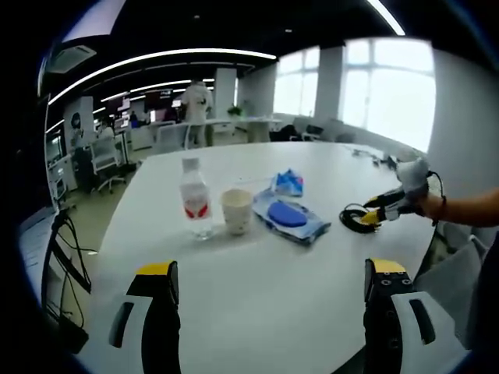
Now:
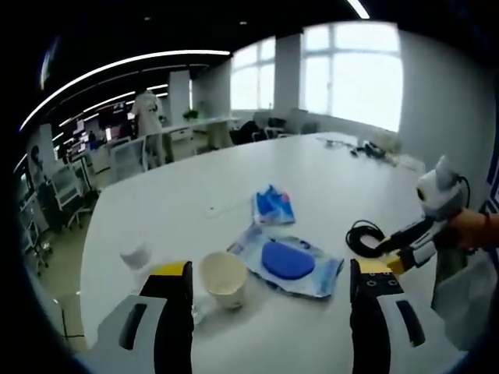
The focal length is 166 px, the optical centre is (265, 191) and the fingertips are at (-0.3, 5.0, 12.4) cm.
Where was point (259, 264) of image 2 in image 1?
[264, 212]
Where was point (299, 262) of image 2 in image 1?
[295, 217]
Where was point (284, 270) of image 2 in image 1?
[281, 219]
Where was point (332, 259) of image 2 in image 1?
[320, 221]
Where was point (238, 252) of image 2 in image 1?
[252, 202]
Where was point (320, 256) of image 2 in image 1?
[312, 218]
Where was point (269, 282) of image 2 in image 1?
[268, 223]
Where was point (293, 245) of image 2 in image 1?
[294, 207]
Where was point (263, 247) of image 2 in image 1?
[272, 204]
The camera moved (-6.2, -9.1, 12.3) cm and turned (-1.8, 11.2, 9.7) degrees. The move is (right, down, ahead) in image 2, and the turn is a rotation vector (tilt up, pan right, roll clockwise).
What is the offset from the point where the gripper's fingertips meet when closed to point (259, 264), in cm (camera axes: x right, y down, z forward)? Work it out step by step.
Match in image 1: (264, 212)
Lens distortion: too large to triangulate
Estimated depth: about 29.0 cm
Right of the camera: about -1.1 cm
Down from the camera: about 13.6 cm
From the fingertips = (right, down, depth) - fingertips = (-1.1, 13.6, 29.0) - (-0.3, 5.0, 12.4) = (-0.8, 8.6, 16.6) cm
Would closing now pinch that exact spot? no
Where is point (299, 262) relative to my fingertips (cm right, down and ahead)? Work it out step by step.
Match in image 1: (295, 217)
Lens distortion: too large to triangulate
Estimated depth: about 29.1 cm
Right of the camera: about 6.6 cm
Down from the camera: about 13.4 cm
From the fingertips = (right, down, depth) - fingertips = (6.6, 13.4, 29.1) - (-0.3, 5.0, 12.4) = (6.9, 8.4, 16.7) cm
Would closing now pinch that exact spot? no
